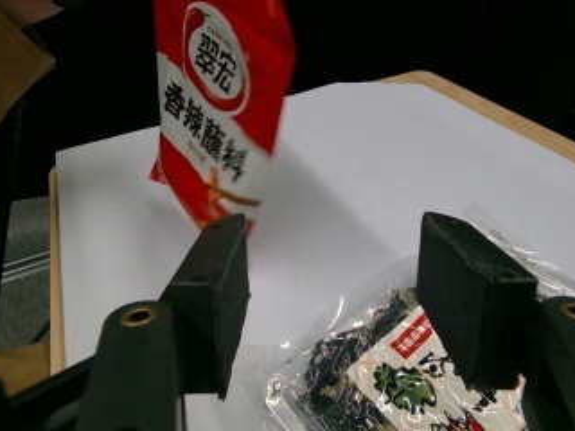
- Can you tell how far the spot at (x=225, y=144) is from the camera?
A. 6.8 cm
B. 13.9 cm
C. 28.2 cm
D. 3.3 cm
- C
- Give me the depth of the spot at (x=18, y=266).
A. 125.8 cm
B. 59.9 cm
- A
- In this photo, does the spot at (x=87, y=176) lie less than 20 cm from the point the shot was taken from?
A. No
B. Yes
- A
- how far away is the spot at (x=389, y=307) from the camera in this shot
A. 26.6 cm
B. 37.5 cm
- A
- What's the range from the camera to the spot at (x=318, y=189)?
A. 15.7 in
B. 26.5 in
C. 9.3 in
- A
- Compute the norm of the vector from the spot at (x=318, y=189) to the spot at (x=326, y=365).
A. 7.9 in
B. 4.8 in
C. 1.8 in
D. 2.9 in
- A
